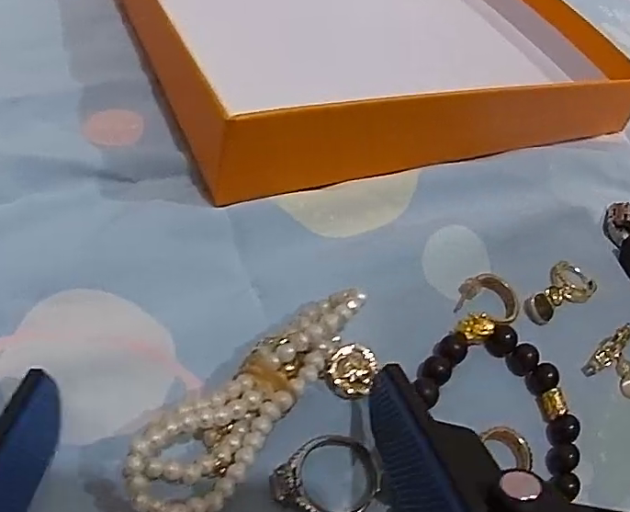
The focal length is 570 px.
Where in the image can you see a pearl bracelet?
(210,436)

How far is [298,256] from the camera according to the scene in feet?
0.504

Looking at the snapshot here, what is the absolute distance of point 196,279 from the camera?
0.142m

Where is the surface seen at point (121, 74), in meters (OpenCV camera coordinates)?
(-0.067, -0.064, 0.184)

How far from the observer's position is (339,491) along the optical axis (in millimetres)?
119

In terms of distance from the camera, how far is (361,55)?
0.737 feet

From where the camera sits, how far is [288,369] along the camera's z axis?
0.412 feet

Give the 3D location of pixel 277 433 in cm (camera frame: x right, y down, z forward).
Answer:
(-0.7, 4.0, 12.3)

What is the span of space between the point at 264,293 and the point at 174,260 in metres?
0.025

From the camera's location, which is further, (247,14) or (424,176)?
(247,14)

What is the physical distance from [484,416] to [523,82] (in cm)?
17.1

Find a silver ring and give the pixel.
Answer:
(326,479)

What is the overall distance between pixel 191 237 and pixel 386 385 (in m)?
0.067

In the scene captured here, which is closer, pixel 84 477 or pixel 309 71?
pixel 84 477

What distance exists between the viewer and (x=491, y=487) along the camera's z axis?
0.269 feet

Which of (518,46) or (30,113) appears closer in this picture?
(30,113)

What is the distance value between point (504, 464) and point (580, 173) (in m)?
0.129

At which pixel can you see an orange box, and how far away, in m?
[422, 143], 0.175 m

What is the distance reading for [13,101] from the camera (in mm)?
164

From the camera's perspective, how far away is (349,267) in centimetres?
15.6
